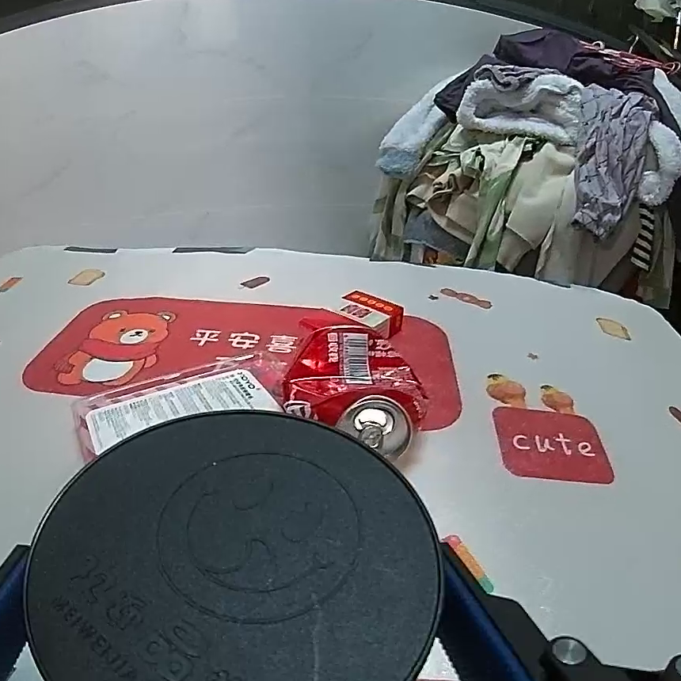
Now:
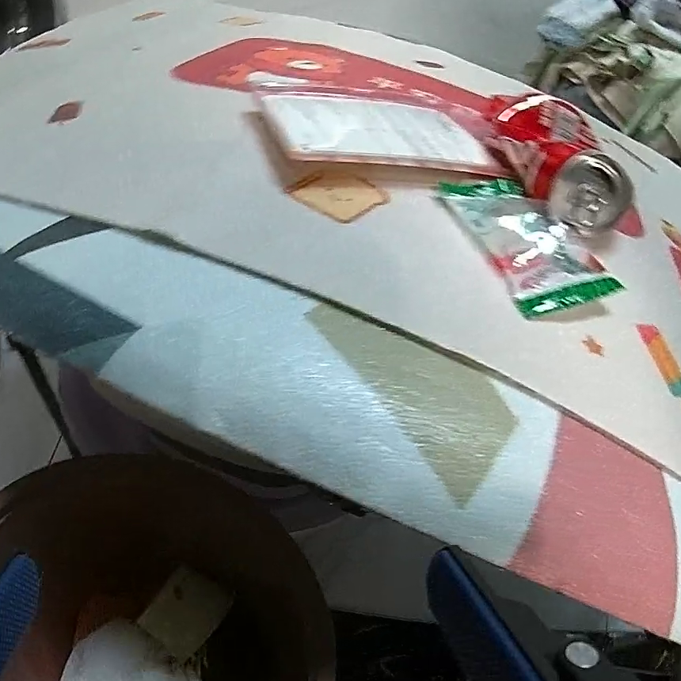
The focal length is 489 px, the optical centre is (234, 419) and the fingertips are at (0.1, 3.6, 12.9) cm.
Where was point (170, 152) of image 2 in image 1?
[18, 493]
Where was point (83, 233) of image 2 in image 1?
out of view
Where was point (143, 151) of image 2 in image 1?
out of view
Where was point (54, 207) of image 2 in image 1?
out of view
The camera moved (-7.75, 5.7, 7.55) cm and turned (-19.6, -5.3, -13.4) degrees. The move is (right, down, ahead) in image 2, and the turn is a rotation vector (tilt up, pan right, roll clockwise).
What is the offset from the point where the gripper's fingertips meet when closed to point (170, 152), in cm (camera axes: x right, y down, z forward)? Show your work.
Same point in image 1: (18, 493)
Lens distortion: too large to triangulate
Depth by eye ≈ 23.6 cm
Right of the camera ≈ -3.5 cm
Down from the camera ≈ -14.5 cm
From the fingertips = (right, down, depth) − fingertips = (-3.5, -14.5, 23.6) − (0.1, 3.6, 12.9) = (-3.6, -18.1, 10.7) cm
Between the fingers? no
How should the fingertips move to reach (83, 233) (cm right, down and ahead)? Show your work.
Same point in image 1: out of view, so can't triangulate
Depth by eye ≈ 20.0 cm
Right of the camera ≈ -6.7 cm
Down from the camera ≈ -8.3 cm
From the fingertips = (right, down, depth) − fingertips = (-6.7, -8.3, 20.0) − (0.1, 3.6, 12.9) = (-6.8, -11.9, 7.1) cm
Between the fingers? no
